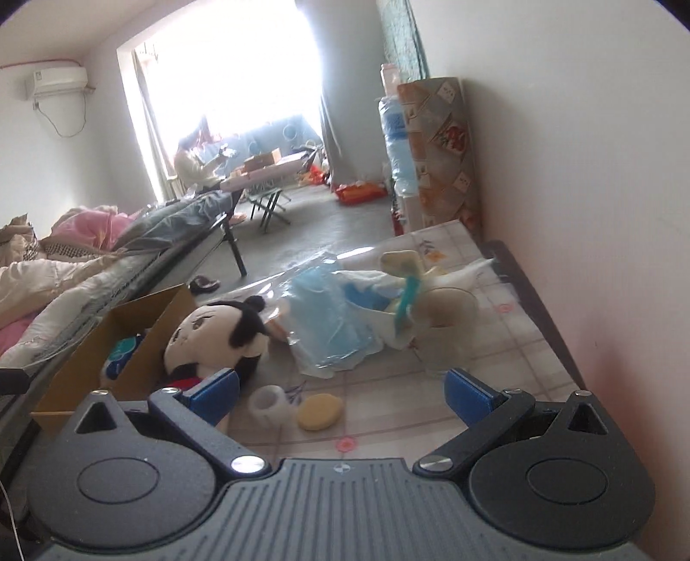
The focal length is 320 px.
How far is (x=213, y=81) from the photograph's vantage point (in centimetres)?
297.3

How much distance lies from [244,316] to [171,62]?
4.15 m

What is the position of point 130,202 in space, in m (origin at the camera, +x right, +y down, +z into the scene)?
(-2.319, -1.006, 2.823)

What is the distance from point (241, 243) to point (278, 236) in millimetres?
335

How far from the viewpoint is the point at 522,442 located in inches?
2.25

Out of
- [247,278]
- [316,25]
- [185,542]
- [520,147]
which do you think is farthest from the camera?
[316,25]

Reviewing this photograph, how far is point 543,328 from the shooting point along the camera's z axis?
0.35m

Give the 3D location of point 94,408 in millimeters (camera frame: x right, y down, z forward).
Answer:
(-67, 30, 63)

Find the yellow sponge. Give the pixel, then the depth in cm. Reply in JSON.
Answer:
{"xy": [321, 412], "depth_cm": 33.3}

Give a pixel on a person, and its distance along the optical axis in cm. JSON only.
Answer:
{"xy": [192, 164], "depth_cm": 256.9}

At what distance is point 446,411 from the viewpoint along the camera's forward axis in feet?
0.97

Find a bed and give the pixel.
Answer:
[65, 281]

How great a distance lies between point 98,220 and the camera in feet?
3.23

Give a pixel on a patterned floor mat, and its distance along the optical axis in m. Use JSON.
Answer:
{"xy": [496, 345], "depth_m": 0.353}

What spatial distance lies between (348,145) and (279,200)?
3.044 feet

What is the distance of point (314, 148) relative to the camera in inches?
133.64

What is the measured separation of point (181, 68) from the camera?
277.7 cm

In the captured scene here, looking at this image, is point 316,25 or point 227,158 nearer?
point 316,25

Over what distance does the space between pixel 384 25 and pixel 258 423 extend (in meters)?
2.49

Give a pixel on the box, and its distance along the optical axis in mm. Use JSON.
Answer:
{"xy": [78, 371], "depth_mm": 405}

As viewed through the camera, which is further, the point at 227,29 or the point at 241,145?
the point at 241,145

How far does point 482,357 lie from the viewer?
34.6 cm

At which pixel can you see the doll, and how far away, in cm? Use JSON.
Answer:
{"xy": [216, 337], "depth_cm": 34.8}
